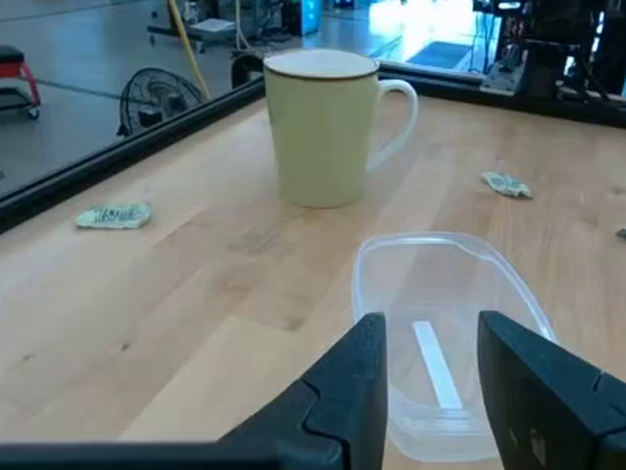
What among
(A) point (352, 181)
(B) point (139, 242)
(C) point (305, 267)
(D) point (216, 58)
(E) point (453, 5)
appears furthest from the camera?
(E) point (453, 5)

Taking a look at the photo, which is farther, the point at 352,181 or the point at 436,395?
the point at 352,181

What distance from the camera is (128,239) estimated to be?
0.413 m

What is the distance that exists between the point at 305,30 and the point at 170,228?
480.2cm

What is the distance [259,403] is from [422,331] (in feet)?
0.351

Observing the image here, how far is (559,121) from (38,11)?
5.891 m

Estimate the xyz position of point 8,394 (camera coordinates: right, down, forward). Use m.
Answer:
(-0.157, 0.083, 0.284)

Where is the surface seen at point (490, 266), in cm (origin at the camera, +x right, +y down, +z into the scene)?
(11.1, 2.0, 30.5)

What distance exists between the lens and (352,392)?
70 millimetres

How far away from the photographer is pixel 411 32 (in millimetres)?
4694

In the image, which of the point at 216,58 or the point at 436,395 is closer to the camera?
the point at 436,395

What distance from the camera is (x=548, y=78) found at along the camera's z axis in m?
0.681

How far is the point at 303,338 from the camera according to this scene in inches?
12.31

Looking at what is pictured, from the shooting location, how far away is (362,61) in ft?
1.441

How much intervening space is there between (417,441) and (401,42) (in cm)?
458.0

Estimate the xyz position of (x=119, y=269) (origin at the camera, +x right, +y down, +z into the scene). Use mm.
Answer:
(-135, 25, 379)

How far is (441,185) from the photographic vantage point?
491mm

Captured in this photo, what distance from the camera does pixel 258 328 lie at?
32.1 centimetres

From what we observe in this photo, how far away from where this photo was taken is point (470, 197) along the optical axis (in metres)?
0.471

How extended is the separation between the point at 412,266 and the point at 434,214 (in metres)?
0.122

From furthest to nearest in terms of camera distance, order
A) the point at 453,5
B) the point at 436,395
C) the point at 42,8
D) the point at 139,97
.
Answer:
the point at 42,8
the point at 453,5
the point at 139,97
the point at 436,395

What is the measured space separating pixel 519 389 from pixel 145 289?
31.6 centimetres

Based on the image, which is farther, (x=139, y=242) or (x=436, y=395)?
(x=139, y=242)
